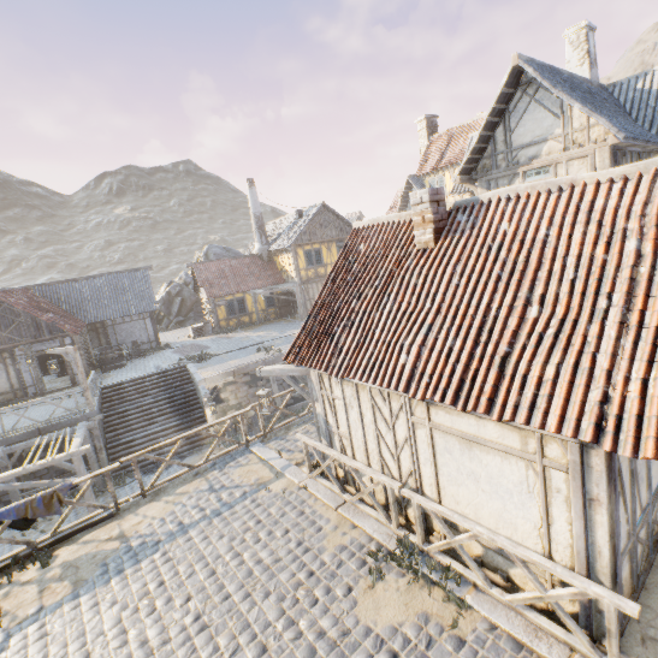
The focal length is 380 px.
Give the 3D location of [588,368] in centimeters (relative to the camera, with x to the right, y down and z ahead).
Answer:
(318, 48, 457)

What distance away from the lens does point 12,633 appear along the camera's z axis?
7.11m

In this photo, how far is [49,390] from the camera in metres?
22.4

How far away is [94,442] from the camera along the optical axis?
1813 centimetres

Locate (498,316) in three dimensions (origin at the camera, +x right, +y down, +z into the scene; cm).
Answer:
(268, -20, 592)

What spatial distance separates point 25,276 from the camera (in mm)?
73298

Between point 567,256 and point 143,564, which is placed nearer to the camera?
point 567,256

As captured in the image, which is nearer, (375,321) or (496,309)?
(496,309)

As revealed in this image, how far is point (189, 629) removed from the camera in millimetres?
6470

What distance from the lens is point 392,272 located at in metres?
8.30

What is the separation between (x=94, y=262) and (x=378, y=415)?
298 feet

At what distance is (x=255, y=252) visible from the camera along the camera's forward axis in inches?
1346

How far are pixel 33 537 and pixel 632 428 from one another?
63.5 ft

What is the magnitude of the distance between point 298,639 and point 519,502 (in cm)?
380

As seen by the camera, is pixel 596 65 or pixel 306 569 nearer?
pixel 306 569

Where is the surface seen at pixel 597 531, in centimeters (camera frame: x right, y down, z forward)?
(326, 244, 463)

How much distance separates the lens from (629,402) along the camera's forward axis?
4.18m

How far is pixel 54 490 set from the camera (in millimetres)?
9169

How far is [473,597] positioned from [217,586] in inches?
172

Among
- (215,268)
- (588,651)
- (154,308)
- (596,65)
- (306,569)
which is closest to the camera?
(588,651)

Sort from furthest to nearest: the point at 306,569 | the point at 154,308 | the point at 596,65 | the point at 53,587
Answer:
the point at 154,308 > the point at 596,65 > the point at 53,587 > the point at 306,569

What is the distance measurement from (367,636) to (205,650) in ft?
8.01

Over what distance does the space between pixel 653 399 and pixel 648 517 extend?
3.04m
